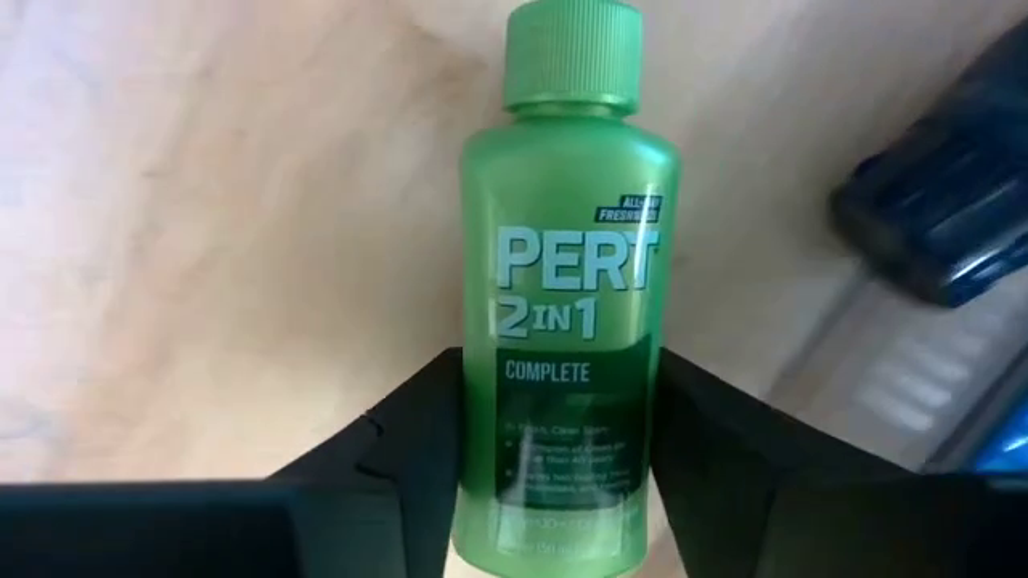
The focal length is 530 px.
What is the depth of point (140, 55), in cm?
9.7
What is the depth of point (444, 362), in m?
0.096
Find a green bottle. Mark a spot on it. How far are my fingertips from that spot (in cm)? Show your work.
Where the fingertips would meet: at (562, 377), depth ≈ 10.9 cm
Green bottle: at (569, 175), depth ≈ 8.0 cm
Ahead = object depth - fingertip depth = 8.0 - 10.9 = -2.9 cm
Right of the fingertips ≈ -0.2 cm
Down from the fingertips ≈ -3.6 cm
Total distance = √(ahead² + right² + down²) = √((-2.9)² + (-0.2)² + (-3.6)²) = 4.6 cm
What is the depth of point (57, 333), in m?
0.110
